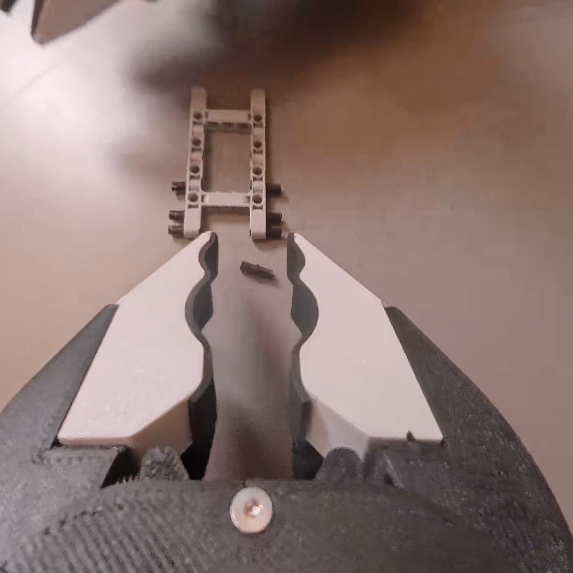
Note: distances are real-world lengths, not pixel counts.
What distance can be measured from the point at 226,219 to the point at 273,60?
105 mm

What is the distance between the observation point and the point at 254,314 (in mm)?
170

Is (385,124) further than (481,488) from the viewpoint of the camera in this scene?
Yes

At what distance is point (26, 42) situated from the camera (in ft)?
0.605

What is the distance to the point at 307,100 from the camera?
0.200m

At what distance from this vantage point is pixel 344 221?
0.187 metres

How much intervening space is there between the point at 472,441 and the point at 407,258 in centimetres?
13.0

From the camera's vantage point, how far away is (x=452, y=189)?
199mm

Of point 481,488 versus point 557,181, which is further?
point 557,181

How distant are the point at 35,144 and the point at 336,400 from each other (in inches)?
7.95

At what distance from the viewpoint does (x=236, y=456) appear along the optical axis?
0.156 metres

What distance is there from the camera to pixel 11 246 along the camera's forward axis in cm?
16.0

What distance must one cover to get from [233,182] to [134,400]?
140 mm

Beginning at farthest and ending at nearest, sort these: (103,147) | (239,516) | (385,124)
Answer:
(385,124), (103,147), (239,516)

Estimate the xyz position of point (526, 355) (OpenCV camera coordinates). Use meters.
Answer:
(0.114, 0.032, 0.184)

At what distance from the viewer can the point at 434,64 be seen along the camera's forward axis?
21.7 centimetres

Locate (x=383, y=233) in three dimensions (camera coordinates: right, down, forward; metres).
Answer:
(0.049, -0.029, 0.189)

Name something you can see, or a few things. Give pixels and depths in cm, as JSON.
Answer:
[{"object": "black pin", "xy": [257, 270], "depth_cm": 17.2}]
